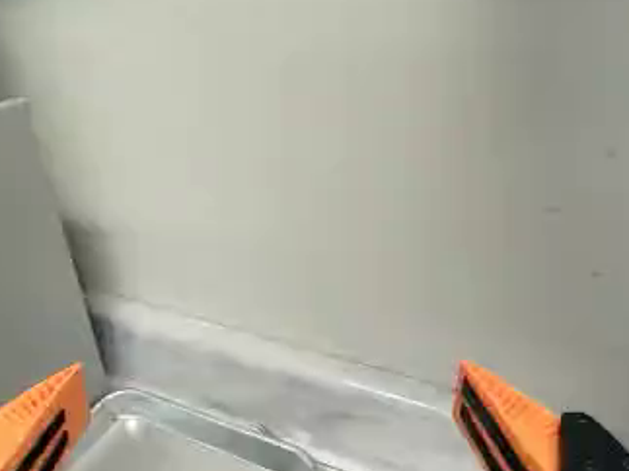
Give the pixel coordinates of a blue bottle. not in frame
What's the z-distance of the point at [271, 427] from the camera? (in cm) Just the number. 44.1
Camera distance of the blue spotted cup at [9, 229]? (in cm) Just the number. no blue spotted cup visible
